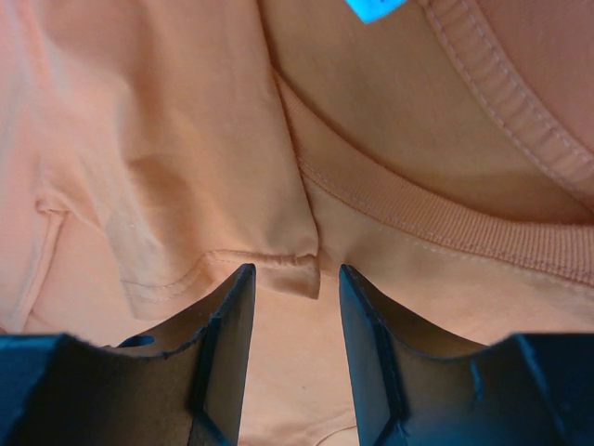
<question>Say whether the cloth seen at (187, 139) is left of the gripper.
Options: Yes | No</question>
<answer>Yes</answer>
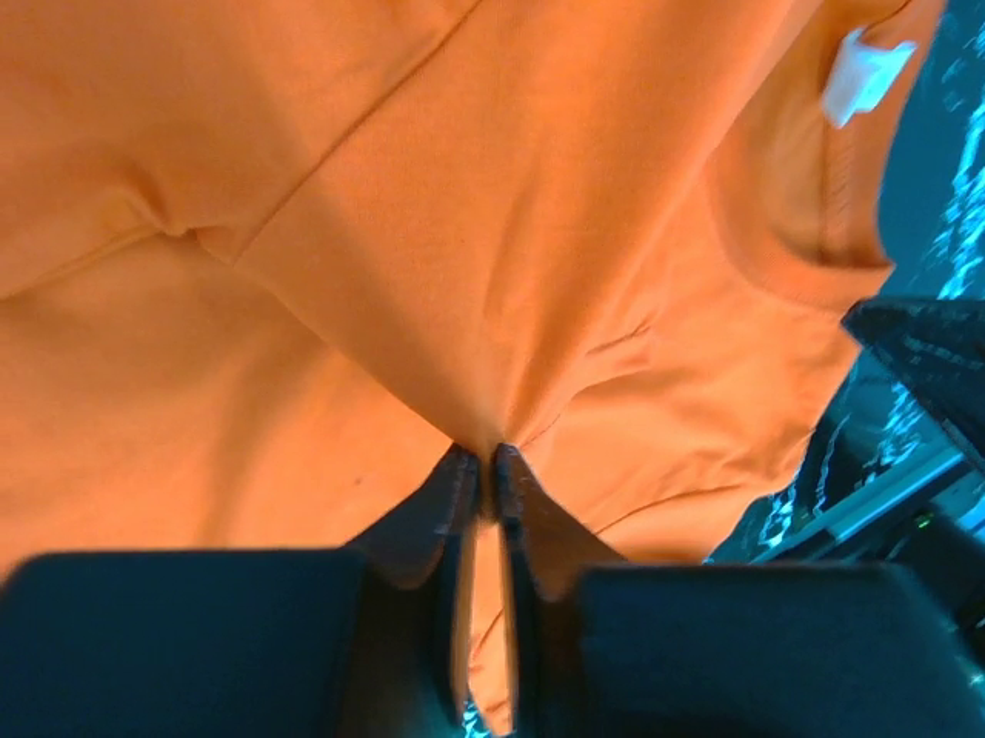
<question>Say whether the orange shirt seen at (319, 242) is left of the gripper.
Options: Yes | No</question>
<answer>Yes</answer>
